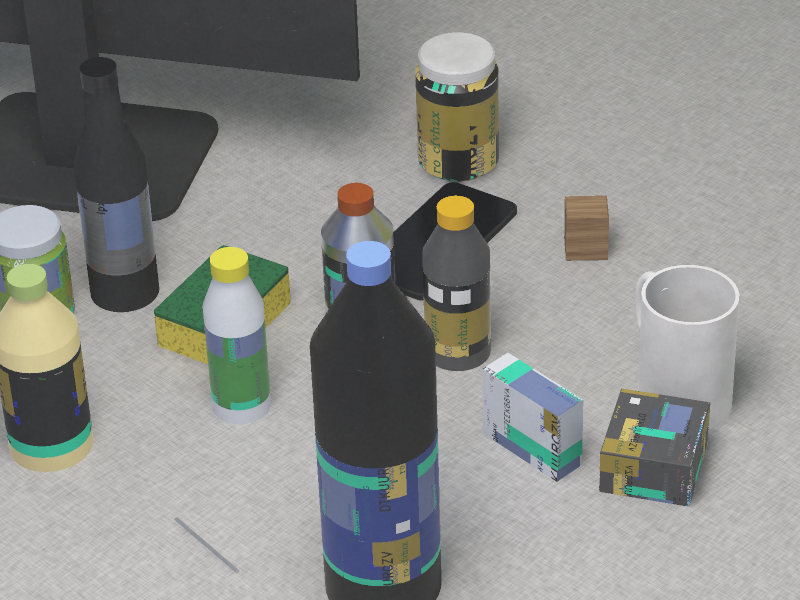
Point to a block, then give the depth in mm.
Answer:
(586, 228), 2212 mm

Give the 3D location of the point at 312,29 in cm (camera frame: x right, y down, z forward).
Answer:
(-7.6, -23.6, 222.5)

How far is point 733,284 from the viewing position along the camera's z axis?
2.020m

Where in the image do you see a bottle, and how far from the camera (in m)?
[236, 340], 2.021 m

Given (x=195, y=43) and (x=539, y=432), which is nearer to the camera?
(x=539, y=432)

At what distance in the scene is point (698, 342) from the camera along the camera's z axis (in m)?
1.993

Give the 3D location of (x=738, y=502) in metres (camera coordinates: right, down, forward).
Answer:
(0.263, 0.158, 1.984)

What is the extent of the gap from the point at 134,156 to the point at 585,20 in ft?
2.009

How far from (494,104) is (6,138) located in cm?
46.5

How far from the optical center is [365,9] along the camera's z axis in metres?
2.576

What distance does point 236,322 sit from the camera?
201.1 cm

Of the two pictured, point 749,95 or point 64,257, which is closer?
point 64,257

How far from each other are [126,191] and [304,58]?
0.740ft

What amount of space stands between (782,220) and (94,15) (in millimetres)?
640

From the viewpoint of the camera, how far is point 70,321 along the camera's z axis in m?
1.983

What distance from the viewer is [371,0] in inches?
101.96

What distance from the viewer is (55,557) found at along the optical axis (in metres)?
1.958

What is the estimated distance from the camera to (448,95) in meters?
2.271

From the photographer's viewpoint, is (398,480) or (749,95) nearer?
(398,480)
